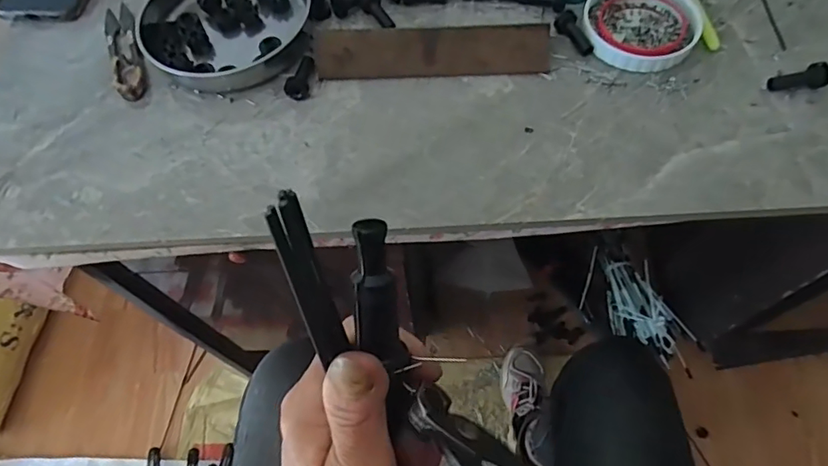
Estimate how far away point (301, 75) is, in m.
0.40
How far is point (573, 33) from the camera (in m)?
0.41
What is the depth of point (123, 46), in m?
0.44
